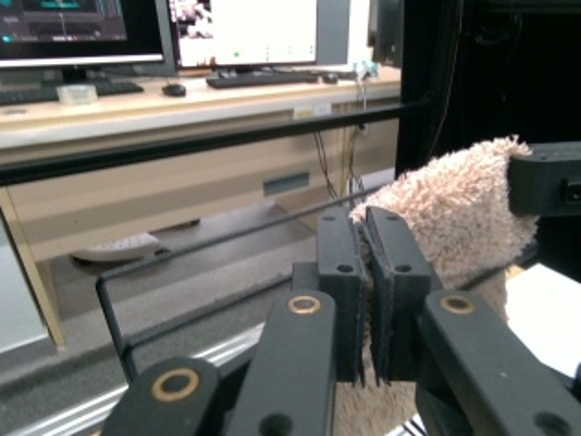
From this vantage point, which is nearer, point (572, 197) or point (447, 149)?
point (572, 197)

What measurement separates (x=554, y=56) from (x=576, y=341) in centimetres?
105.8

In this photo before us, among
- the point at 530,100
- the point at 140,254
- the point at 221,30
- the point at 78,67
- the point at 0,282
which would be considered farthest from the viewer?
the point at 140,254

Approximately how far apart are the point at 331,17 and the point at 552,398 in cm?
344.9

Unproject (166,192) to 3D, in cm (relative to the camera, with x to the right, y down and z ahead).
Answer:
(-41.4, -8.7, 137.1)

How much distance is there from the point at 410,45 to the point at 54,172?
1098 millimetres

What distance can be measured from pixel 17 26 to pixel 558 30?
5.491ft

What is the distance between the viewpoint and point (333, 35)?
3.166 meters

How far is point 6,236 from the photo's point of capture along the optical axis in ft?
3.752

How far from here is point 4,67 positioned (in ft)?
4.354

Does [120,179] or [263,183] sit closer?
[120,179]

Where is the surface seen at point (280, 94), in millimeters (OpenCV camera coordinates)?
(-34, -440, 1432)

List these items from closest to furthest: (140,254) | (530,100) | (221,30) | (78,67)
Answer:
(530,100)
(78,67)
(221,30)
(140,254)

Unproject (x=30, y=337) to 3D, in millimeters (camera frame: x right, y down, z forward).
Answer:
(-804, 371, 1283)

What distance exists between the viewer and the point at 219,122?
1.325 metres

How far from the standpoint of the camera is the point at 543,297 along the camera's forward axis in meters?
0.568

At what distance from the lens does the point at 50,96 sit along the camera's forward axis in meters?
1.250

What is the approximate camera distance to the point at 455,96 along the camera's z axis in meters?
1.376

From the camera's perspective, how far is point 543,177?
145 millimetres

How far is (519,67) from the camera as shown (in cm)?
129.2

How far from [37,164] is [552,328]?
0.960 meters

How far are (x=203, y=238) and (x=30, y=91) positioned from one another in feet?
3.011

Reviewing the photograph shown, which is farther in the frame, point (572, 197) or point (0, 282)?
point (0, 282)
